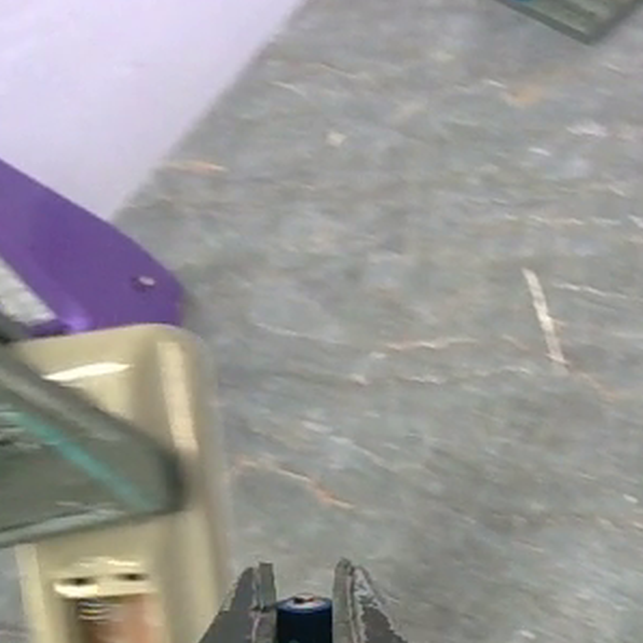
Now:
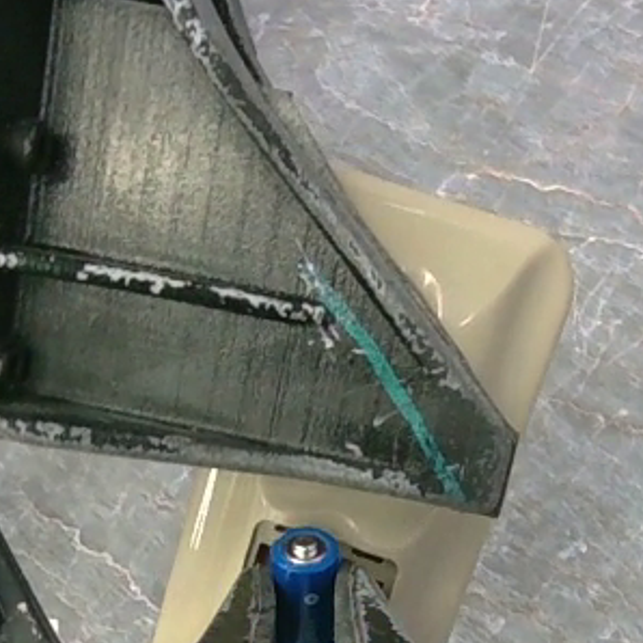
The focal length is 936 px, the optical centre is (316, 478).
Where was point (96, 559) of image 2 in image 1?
out of view
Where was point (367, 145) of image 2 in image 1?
[297, 358]
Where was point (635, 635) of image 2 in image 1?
out of view
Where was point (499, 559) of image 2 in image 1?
out of view
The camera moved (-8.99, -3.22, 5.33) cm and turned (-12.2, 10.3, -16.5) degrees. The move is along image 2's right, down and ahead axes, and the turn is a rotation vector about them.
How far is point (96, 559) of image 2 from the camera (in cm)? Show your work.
Same point in image 1: out of view, so can't triangulate
Estimated depth ≈ 37.8 cm
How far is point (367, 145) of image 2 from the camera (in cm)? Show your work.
Same point in image 1: (297, 358)
Lens distortion: small
Corrected for the turn = (297, 358) rotated by (12.2, -10.3, 16.5) degrees = (190, 119)
Parallax in x = 190 − 367 = -177 px
Pixels from centre = 190 − 316 = -126 px
Depth = (focal length × move right − pixels from centre × move ahead) ÷ parallax = (936 × (-8.99) − (-126) × 5.33) ÷ (-177) = (-8414.64 − (-671.58)) ÷ (-177) = -7743.06 ÷ (-177) = 43.7 cm
